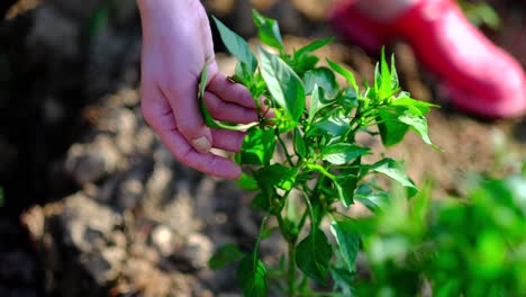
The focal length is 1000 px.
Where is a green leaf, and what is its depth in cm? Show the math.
Pixel: (282, 84)
Edge pixels: (261, 47), (300, 116)
Size in the image = sqrt((300 - 261)**2 + (116 - 47)**2) = 79 px
Physical size ~ 6.0 cm
Depth = focal length * physical size / size in the image = 1000 * 6.0 / 79 = 75.9 cm
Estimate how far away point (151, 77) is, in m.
0.912
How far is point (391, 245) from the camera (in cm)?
63.1
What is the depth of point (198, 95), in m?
0.885
